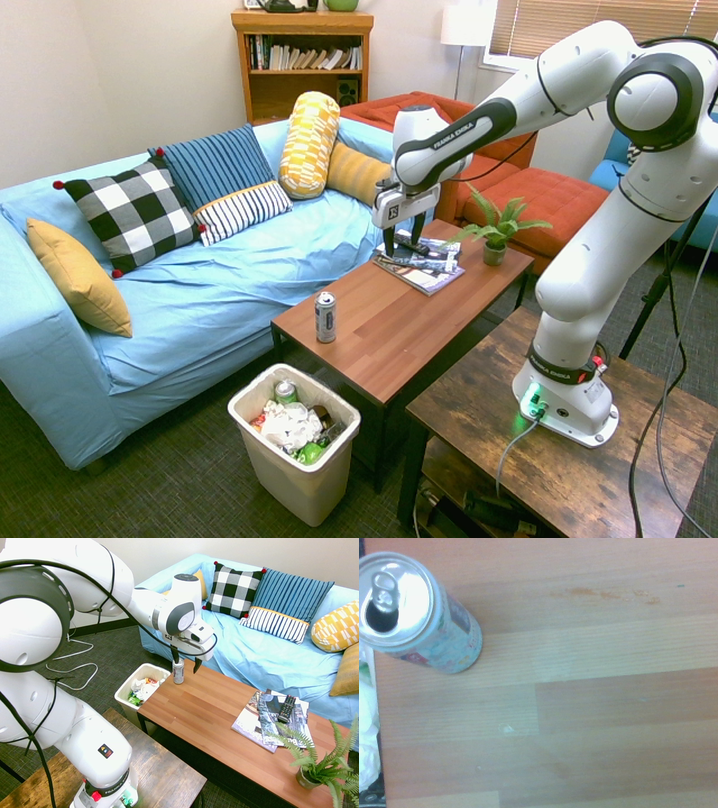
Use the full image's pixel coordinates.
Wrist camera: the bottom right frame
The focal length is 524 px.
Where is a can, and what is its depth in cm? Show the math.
Pixel: (407, 611)
Opposite edges: (376, 650), (441, 585)
Apparent size = sqrt((441 - 376)**2 + (650 - 585)**2) = 92 px
Actual size ~ 5.3 cm
Depth = focal length * actual size / apparent size = 524 * 5.3 / 92 = 30.2 cm
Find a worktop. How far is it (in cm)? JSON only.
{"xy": [643, 761], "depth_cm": 43.7}
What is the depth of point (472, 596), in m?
0.441
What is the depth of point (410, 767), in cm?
44.1
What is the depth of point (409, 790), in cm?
44.0
